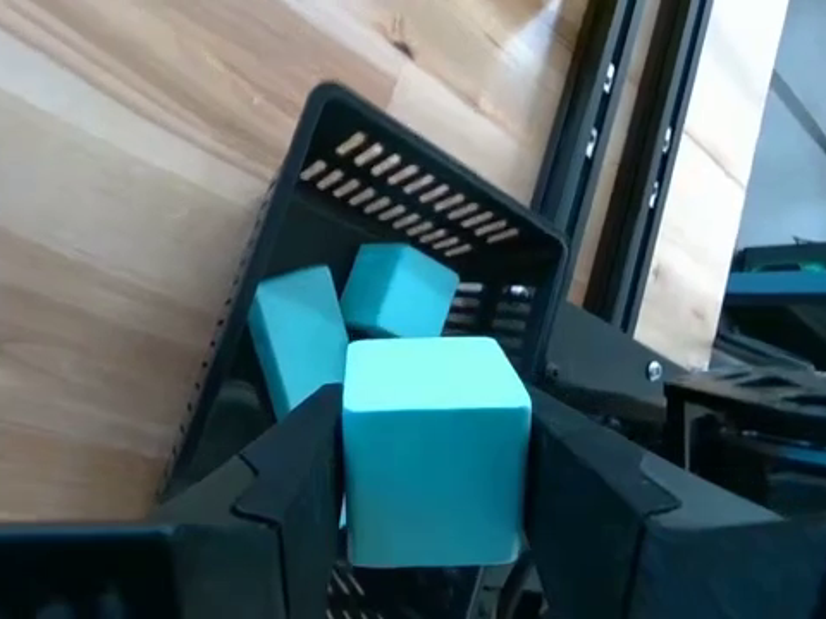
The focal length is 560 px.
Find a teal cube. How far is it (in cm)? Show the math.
Position in the image: (398, 291)
Edge pixels: (350, 276), (447, 310)
Span in pixels = sqrt((447 - 350)^2 + (310 - 276)^2) = 103 px
Actual span: about 4.1 cm
Distance from the camera = focal length * actual span / span in pixels = 560 * 4.1 / 103 = 22.3 cm
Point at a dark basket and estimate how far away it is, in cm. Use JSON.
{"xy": [369, 188], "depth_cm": 19.7}
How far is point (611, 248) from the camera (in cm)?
29.6
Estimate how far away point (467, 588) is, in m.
0.200
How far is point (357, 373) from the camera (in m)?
0.098
